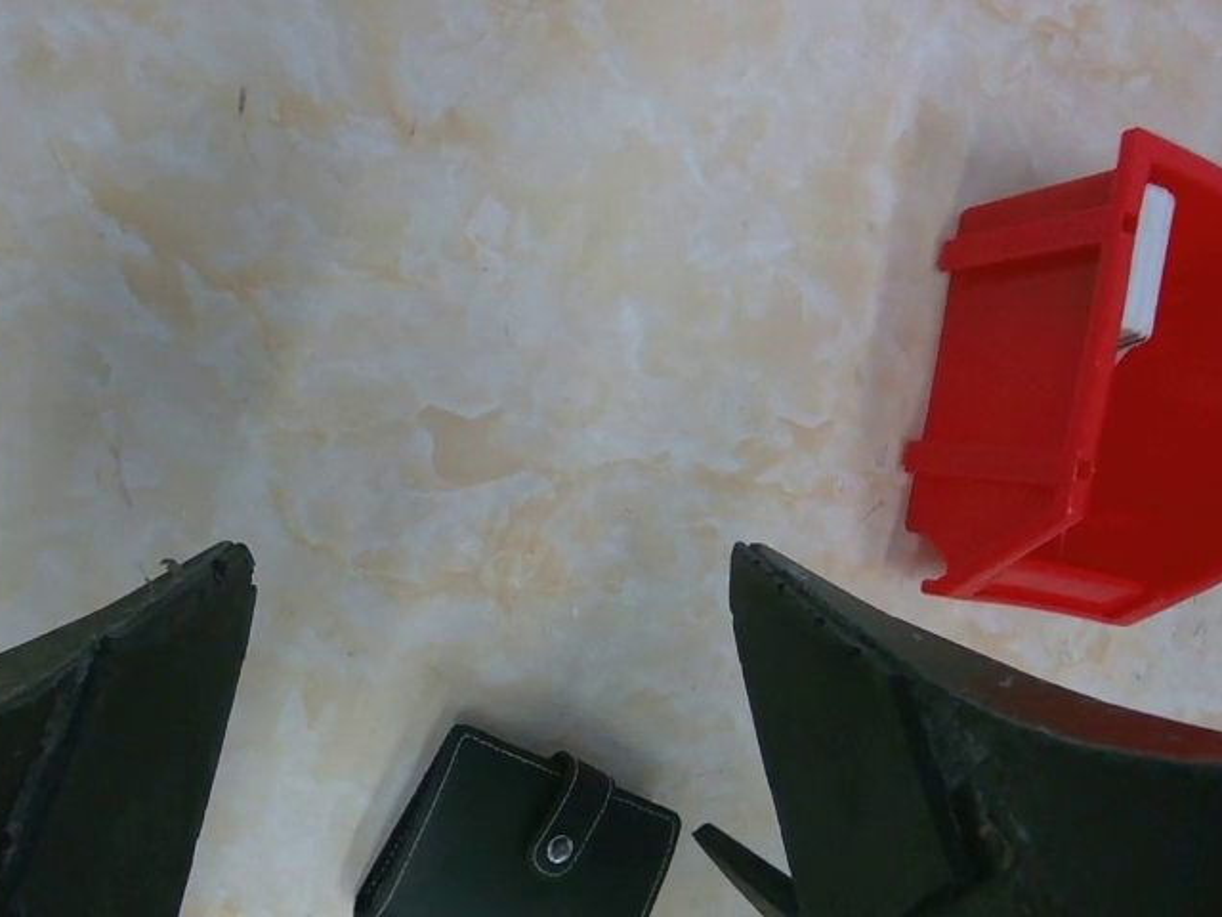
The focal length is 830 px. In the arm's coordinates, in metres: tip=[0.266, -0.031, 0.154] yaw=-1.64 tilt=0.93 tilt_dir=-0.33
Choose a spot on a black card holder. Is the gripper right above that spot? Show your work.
Black card holder: at (524, 841)
Where the gripper would land: (356, 521)
Offset right in the image ~ 0.057 m
Offset up in the image ~ -0.112 m
Image right, in the arm's axes = (cos(yaw), sin(yaw)) = (cos(-1.64), sin(-1.64)) = (-0.069, -0.998)
Image up, in the arm's axes = (-sin(yaw), cos(yaw)) = (0.998, -0.069)
Move = offset right * image right + offset up * image up = 0.057 * (-0.069, -0.998) + (-0.112) * (0.998, -0.069) = (-0.116, -0.049) m
New position = tip + move = (0.266, -0.031) + (-0.116, -0.049) = (0.150, -0.080) m
Distance to move = sqrt((-0.116)**2 + (-0.049)**2) = 0.126 m
Lined up (within 0.02 m)? 0.126 >= 0.02, so no
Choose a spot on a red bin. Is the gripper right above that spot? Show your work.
Red bin: at (1146, 491)
Where the gripper would land: (356, 521)
Offset right in the image ~ 0.347 m
Offset up in the image ~ 0.008 m
Image right, in the arm's axes = (cos(yaw), sin(yaw)) = (cos(-1.64), sin(-1.64)) = (-0.069, -0.998)
Image up, in the arm's axes = (-sin(yaw), cos(yaw)) = (0.998, -0.069)
Move = offset right * image right + offset up * image up = 0.347 * (-0.069, -0.998) + 0.008 * (0.998, -0.069) = (-0.016, -0.347) m
New position = tip + move = (0.266, -0.031) + (-0.016, -0.347) = (0.250, -0.378) m
Distance to move = sqrt((-0.016)**2 + (-0.347)**2) = 0.347 m
Lined up (within 0.02 m)? 0.347 >= 0.02, so no
